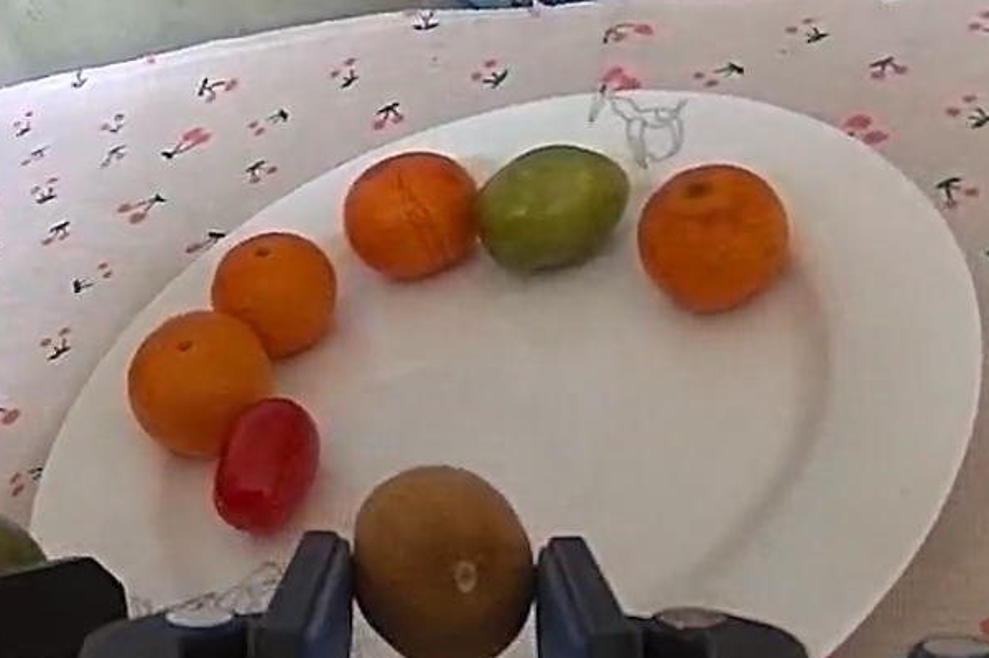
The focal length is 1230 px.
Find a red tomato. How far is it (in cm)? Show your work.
Position in the image: (273, 449)
Endpoints: (239, 529), (293, 402)
Apparent size = sqrt((293 - 239)^2 + (529 - 402)^2) = 138 px
Real size: about 2.9 cm
Depth = focal length * real size / apparent size = 1230 * 2.9 / 138 = 25.8 cm
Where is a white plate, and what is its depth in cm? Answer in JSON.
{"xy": [767, 458], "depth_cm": 21.9}
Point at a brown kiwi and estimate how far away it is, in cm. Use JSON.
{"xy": [438, 546], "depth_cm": 13.9}
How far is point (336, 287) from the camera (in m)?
0.31
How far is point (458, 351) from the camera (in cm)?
27.6
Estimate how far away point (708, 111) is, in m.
0.30
